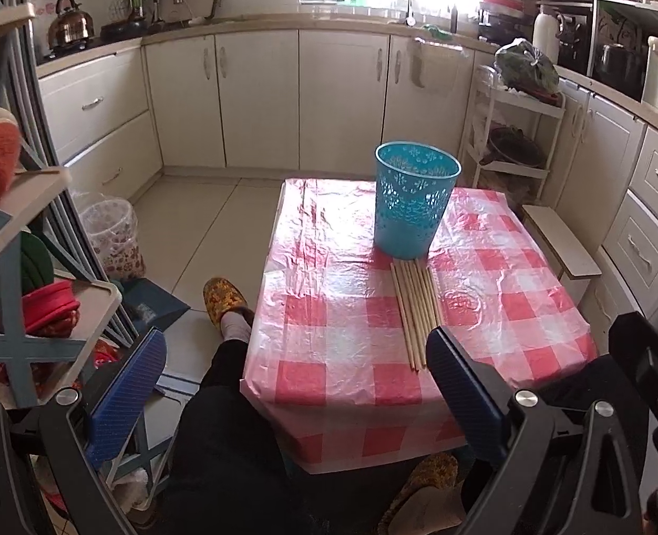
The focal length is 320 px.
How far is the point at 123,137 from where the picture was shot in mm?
1119

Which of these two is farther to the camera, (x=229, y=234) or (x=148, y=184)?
(x=148, y=184)

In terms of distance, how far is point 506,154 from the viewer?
3.719ft

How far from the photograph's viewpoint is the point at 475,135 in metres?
1.190

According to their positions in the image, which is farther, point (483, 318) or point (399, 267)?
point (399, 267)

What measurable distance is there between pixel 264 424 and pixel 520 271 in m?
0.485

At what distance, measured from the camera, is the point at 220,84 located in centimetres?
120.5

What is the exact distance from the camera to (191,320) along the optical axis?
921mm

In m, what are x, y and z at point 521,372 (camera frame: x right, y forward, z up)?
(0.258, 0.359, -0.144)

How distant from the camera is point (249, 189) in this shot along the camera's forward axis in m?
1.485

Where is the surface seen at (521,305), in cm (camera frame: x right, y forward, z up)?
(30.8, 45.1, -6.7)

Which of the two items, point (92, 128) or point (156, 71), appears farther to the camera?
point (156, 71)

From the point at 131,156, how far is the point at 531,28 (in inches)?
82.46

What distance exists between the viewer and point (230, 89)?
3.998ft

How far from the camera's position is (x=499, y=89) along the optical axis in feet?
2.988

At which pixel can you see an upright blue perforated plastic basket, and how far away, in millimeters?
(415,200), 443 millimeters

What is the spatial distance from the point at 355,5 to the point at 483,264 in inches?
64.41

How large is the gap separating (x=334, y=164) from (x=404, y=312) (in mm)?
1152

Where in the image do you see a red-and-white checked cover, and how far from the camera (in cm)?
(349, 349), 39.1 cm
